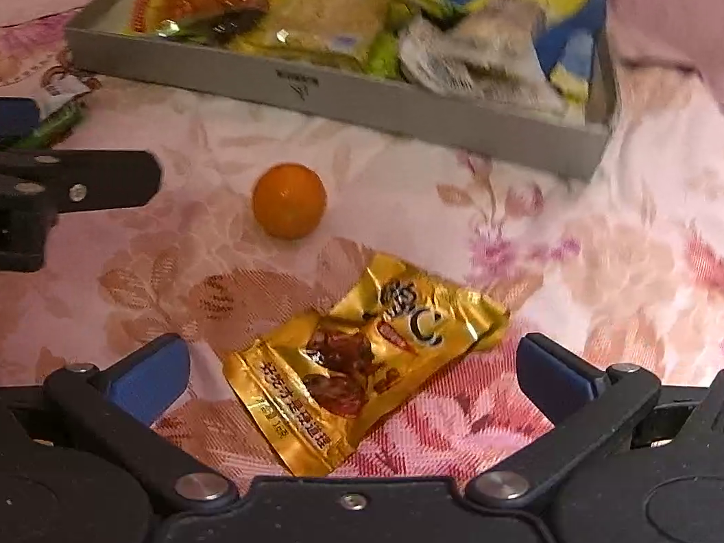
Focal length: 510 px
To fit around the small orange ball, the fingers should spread 34 millimetres.
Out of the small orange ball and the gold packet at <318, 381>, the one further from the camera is the small orange ball.
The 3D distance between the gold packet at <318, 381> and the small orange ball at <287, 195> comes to 82 millimetres.
